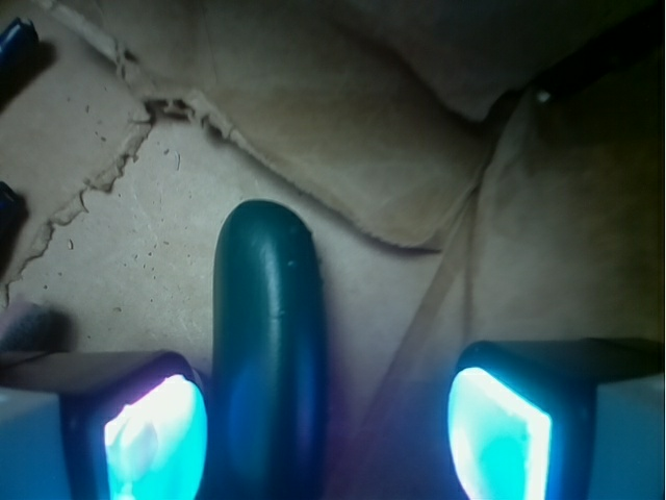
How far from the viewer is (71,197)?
0.09 meters

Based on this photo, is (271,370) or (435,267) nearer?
(271,370)

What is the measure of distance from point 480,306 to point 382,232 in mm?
34

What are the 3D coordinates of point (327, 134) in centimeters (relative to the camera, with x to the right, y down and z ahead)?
(0.3, -3.0, 8.5)

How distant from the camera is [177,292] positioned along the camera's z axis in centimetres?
8.4

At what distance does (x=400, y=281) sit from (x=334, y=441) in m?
0.04

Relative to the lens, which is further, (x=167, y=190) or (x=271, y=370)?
(x=167, y=190)

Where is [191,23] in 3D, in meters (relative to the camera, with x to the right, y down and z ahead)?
(-0.036, -0.067, 0.095)

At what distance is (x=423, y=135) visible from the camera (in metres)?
0.09

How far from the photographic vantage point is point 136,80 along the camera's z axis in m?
0.08

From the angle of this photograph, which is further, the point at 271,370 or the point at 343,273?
the point at 343,273

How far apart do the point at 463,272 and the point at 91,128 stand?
0.11 meters

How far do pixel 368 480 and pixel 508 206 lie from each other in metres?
0.08

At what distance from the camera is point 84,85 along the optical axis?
0.09m

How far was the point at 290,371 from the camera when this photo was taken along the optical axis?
67mm

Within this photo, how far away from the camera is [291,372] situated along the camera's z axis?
6.7cm

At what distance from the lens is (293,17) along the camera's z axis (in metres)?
0.10

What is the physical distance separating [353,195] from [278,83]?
0.136 ft

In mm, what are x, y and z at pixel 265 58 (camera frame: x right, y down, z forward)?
(-15, -57, 97)

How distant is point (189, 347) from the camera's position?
0.08m

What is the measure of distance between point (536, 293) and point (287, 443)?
0.236ft
